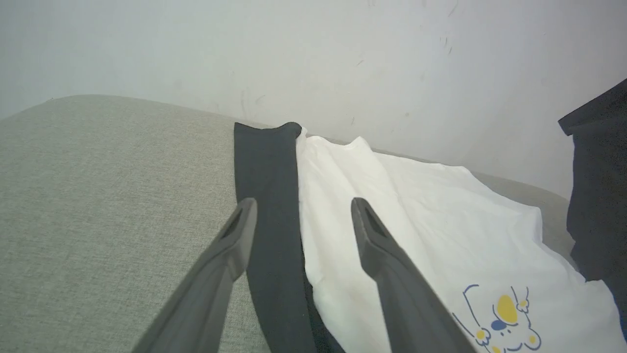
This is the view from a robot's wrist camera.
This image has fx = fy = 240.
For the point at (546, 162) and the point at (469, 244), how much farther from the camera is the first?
Roughly 16.6 in.
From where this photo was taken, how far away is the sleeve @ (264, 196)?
Roughly 9.1 in.
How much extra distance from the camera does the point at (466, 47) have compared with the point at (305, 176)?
Roughly 8.3 in.
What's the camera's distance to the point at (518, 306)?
Roughly 7.9 in.
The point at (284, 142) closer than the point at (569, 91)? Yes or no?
Yes.
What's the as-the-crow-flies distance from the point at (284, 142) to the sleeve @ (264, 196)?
Roughly 4.0 in.
